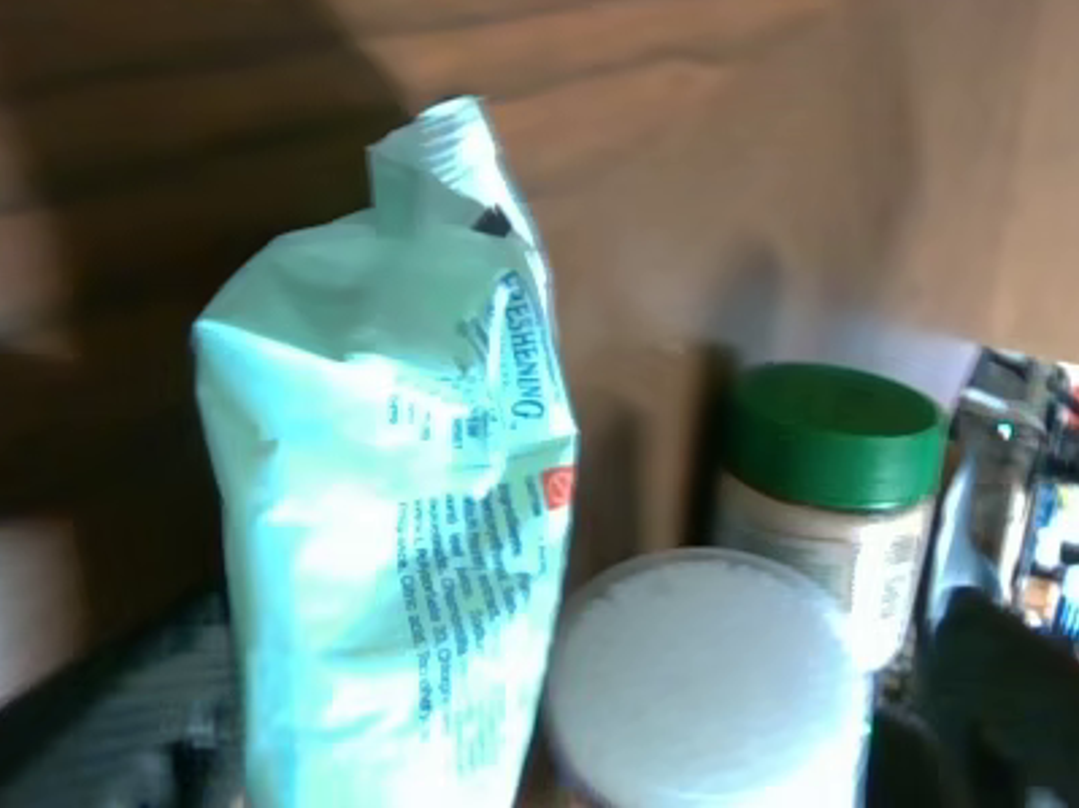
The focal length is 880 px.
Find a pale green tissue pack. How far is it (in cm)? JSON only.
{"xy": [379, 371], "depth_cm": 8.1}
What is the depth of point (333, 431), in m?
0.08
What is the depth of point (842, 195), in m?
0.37
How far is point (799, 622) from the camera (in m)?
0.21
